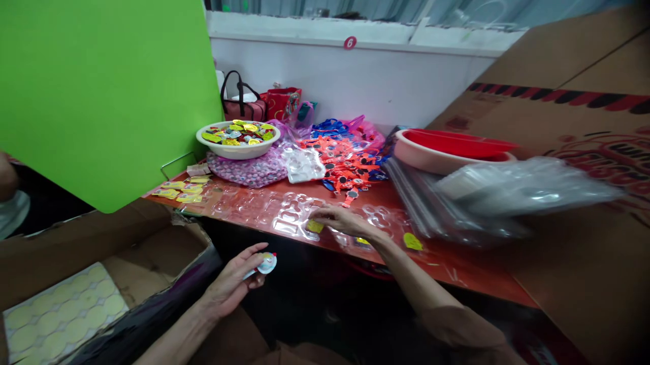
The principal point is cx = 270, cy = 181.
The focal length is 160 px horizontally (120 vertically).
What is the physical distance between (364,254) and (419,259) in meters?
0.136

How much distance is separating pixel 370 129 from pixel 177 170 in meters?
0.887

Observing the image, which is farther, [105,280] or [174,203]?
[105,280]

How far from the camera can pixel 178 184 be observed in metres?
0.516

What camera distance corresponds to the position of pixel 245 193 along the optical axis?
1.650 ft

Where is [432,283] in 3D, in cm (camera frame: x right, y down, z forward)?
(26.1, 21.7, 25.5)

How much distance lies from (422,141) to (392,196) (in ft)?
0.828

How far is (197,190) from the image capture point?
0.503 meters

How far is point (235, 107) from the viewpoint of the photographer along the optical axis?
66.9 cm

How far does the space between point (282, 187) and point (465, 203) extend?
0.463 meters

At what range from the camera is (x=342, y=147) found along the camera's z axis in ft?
2.111

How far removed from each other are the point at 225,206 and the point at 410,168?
2.180 ft

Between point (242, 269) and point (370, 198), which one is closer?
point (242, 269)

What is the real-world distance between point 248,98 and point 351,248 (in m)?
0.809

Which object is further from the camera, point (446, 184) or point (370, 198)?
point (370, 198)

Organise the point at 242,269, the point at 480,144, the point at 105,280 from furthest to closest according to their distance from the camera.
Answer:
the point at 105,280, the point at 480,144, the point at 242,269

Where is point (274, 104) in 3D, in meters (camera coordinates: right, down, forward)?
(0.016, -0.465, 0.719)

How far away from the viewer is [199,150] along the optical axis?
23.61 inches

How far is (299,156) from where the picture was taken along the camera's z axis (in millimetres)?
600

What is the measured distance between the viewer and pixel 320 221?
38.6 centimetres

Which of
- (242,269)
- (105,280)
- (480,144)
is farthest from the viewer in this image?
(105,280)

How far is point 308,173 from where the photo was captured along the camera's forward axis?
0.556m

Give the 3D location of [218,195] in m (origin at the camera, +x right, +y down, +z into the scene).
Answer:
(-0.161, 0.053, 0.487)
